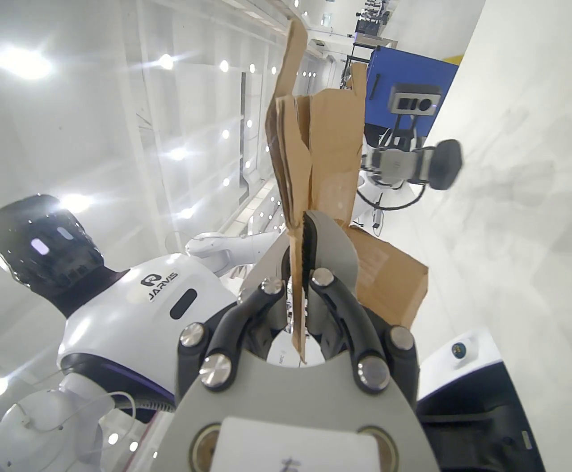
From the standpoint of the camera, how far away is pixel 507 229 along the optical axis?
0.945 ft

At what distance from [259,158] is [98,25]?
451.7 cm

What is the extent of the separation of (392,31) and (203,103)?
14.077ft

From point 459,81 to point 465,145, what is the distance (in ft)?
0.759

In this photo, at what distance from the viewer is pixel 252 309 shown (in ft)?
0.256

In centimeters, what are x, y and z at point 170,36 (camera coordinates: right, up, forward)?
(-218.5, 339.9, 361.2)

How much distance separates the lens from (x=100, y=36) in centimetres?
263.0

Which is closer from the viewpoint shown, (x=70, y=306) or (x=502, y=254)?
(x=502, y=254)

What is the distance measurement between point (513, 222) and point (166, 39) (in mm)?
5314

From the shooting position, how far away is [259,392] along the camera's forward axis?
5.6 cm

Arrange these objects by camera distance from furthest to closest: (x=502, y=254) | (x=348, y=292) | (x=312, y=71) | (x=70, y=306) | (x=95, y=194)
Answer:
(x=312, y=71) → (x=95, y=194) → (x=70, y=306) → (x=502, y=254) → (x=348, y=292)

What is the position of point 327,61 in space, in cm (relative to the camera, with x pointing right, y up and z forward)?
(92.3, 421.3, 539.8)

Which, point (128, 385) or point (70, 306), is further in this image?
point (70, 306)

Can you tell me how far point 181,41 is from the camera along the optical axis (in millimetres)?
3829

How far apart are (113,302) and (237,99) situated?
614.6 cm

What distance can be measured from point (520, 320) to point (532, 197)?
6.12 inches

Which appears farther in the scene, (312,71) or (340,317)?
(312,71)

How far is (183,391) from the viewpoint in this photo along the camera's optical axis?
0.060m

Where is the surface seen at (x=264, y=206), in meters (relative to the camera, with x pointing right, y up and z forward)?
(-0.818, 0.600, 6.672)

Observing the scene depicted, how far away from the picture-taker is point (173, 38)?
144.45 inches

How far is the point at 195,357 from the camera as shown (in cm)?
6.6

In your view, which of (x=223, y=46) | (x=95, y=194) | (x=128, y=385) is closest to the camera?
(x=128, y=385)

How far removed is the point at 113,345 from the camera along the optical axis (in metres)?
0.330
